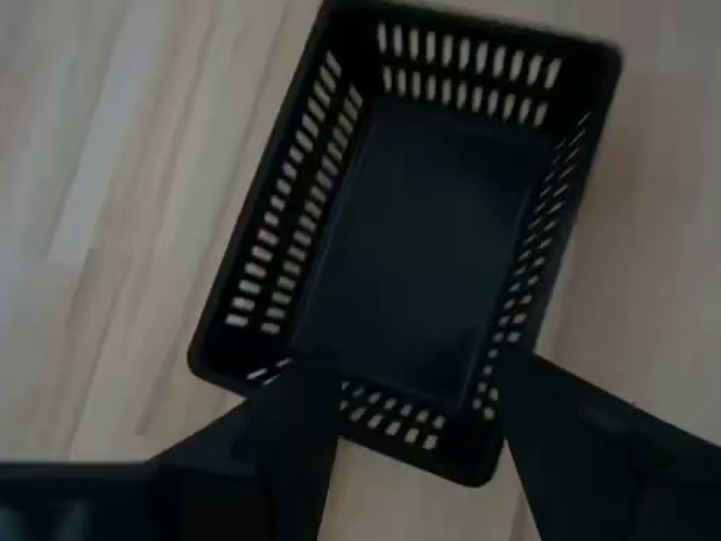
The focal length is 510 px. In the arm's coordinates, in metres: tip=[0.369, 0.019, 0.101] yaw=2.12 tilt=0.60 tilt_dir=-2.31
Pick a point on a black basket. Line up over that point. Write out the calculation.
Black basket: pixel (395, 255)
Where the gripper would land: (454, 384)
Gap right in the image ≈ -0.024 m
Gap up in the image ≈ 0.057 m
Image right, in the arm's axes = (cos(yaw), sin(yaw)) = (cos(2.12), sin(2.12)) = (-0.522, 0.853)
Image up, in the arm's axes = (-sin(yaw), cos(yaw)) = (-0.853, -0.522)
Move = gap right · image right + gap up · image up = -0.024 · (-0.522, 0.853) + 0.057 · (-0.853, -0.522) = (-0.036, -0.050) m
New position = tip + move = (0.369, 0.019) + (-0.036, -0.050) = (0.333, -0.031) m
Distance to move = √((-0.036)² + (-0.050)²) = 0.062 m
Lined up already (within 0.02 m)? 0.062 ≥ 0.02, so no
